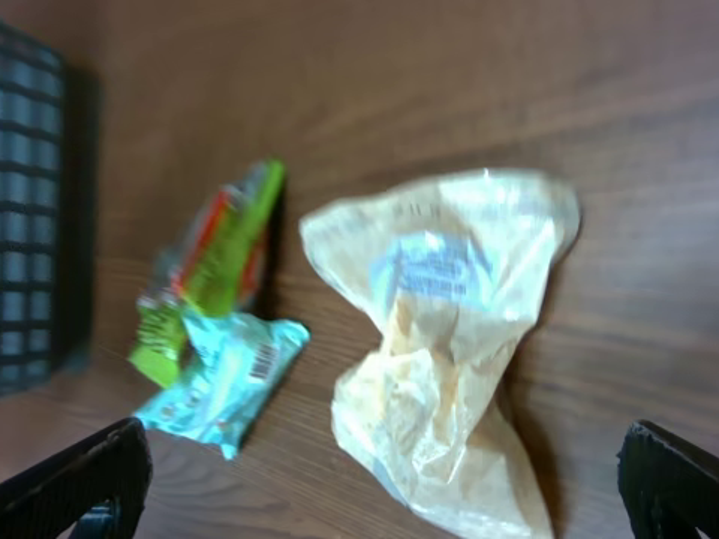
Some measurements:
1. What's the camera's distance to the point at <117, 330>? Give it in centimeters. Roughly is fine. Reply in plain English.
Somewhere near 49 cm.
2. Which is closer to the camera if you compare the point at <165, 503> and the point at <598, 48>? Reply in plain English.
The point at <598, 48>.
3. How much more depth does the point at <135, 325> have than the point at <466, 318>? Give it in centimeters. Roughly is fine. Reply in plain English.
Depth difference is 24 cm.
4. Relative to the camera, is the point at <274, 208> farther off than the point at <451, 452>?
Yes
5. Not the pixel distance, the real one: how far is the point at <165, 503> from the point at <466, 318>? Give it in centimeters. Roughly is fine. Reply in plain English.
Around 35 cm.
